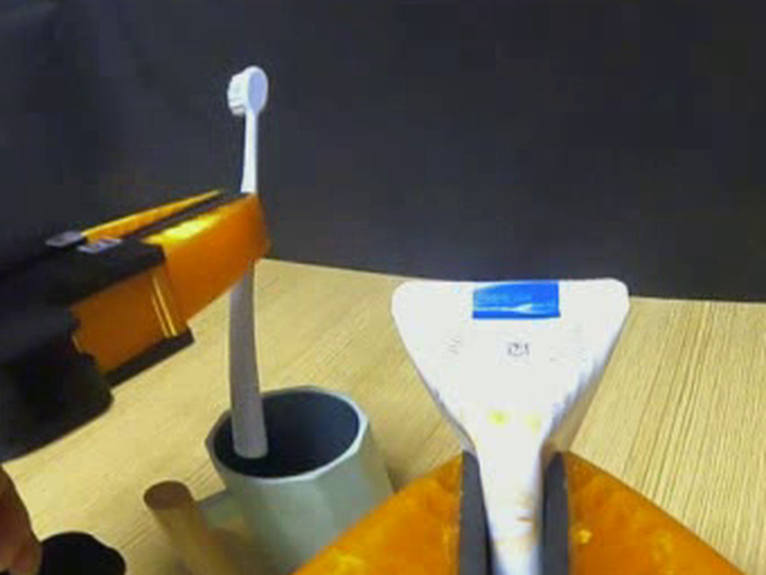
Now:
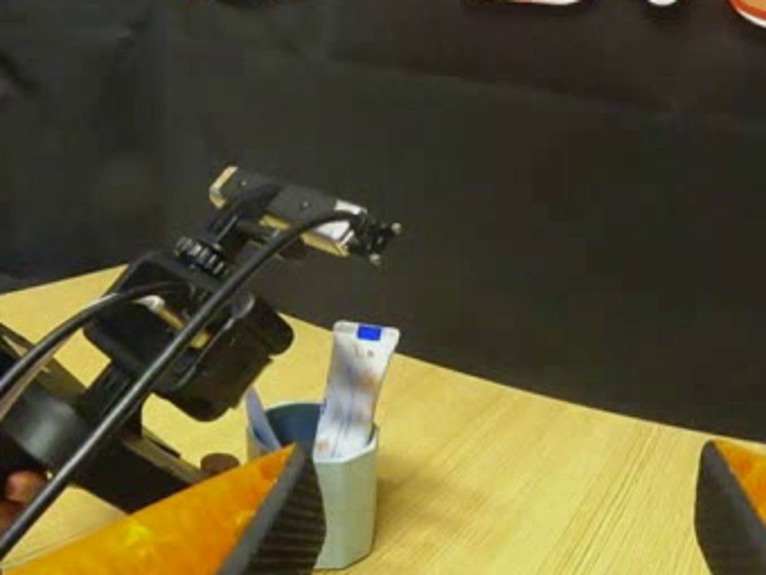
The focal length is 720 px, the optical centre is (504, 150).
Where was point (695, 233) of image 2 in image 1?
[709, 73]
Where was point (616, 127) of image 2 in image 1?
out of view
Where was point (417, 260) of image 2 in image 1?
[407, 169]
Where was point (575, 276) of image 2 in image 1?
[585, 149]
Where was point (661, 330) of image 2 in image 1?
[697, 193]
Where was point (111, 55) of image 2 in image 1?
[38, 33]
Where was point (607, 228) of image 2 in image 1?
[607, 87]
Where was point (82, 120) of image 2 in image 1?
[27, 109]
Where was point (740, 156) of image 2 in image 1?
out of view
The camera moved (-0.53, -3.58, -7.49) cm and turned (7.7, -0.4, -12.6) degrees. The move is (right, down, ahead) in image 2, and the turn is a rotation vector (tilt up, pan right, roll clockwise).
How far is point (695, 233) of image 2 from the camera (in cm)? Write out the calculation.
Same point in image 1: (709, 73)
Lens distortion: too large to triangulate
Depth by eye ≈ 51.8 cm
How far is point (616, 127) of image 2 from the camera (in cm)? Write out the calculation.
Same point in image 1: out of view, so can't triangulate
Depth by eye ≈ 52.6 cm
